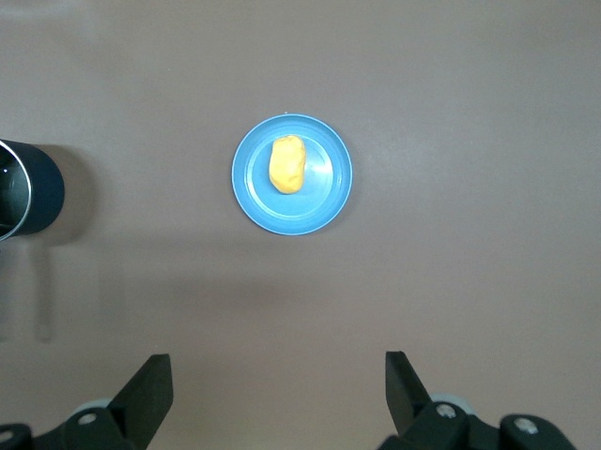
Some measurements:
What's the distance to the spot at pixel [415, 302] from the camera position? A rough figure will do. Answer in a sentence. The spot at pixel [415, 302] has a depth from the camera of 63cm.
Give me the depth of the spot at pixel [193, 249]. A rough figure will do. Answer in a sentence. From the viewpoint of this photo, the spot at pixel [193, 249] is 63cm away.
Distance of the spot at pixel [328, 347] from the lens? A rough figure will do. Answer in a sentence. Looking through the camera, the spot at pixel [328, 347] is about 64cm away.
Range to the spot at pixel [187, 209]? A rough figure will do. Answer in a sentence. Along the camera's viewing axis, the spot at pixel [187, 209] is 63cm out.
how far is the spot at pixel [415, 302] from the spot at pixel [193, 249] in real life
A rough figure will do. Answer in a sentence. The spot at pixel [193, 249] and the spot at pixel [415, 302] sit about 40cm from each other.
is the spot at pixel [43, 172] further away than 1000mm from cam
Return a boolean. False
